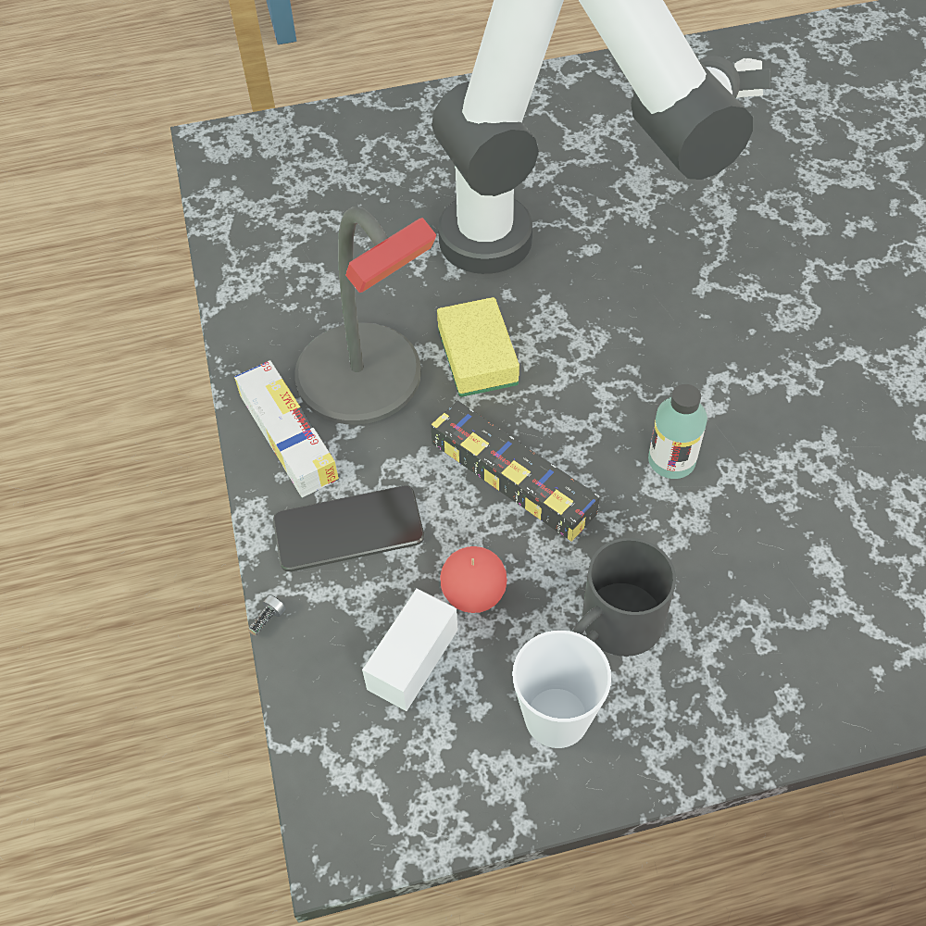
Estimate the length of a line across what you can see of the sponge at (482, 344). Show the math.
Actual span ~ 7.7 cm
Endpoints: (446, 356), (508, 337)
Apparent span = sqrt((508 - 446)**2 + (356 - 337)**2) = 65 px
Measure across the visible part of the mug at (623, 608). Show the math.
Actual span ~ 12.0 cm
Endpoints: (612, 654), (641, 539)
Apparent span = sqrt((641 - 612)**2 + (654 - 539)**2) = 119 px
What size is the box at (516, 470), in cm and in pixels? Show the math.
Actual span ~ 20.6 cm
Endpoints: (440, 416), (589, 521)
Apparent span = sqrt((589 - 440)**2 + (521 - 416)**2) = 182 px
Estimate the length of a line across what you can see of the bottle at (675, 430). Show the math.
Actual span ~ 5.1 cm
Endpoints: (654, 425), (702, 437)
Apparent span = sqrt((702 - 654)**2 + (437 - 425)**2) = 49 px
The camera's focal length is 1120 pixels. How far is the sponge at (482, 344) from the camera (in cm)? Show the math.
Distance = focal length * actual span / apparent span = 1120 * 7.7 / 65 = 132.7 cm
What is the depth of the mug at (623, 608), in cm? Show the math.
Distance = focal length * actual span / apparent span = 1120 * 12.0 / 119 = 112.9 cm
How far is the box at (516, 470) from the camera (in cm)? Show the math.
Distance = focal length * actual span / apparent span = 1120 * 20.6 / 182 = 126.8 cm
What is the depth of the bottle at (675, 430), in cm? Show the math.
Distance = focal length * actual span / apparent span = 1120 * 5.1 / 49 = 116.6 cm
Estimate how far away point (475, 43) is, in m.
3.056
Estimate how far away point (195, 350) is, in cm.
245.8
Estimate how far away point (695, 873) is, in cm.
180.5
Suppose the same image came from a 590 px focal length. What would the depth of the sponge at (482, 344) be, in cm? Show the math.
Distance = focal length * actual span / apparent span = 590 * 7.7 / 65 = 69.9 cm
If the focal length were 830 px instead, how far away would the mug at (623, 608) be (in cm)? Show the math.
Distance = focal length * actual span / apparent span = 830 * 12.0 / 119 = 83.7 cm
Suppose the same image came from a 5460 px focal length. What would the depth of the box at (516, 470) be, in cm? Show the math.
Distance = focal length * actual span / apparent span = 5460 * 20.6 / 182 = 618.0 cm
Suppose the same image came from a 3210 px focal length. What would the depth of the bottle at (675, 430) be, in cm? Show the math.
Distance = focal length * actual span / apparent span = 3210 * 5.1 / 49 = 334.1 cm
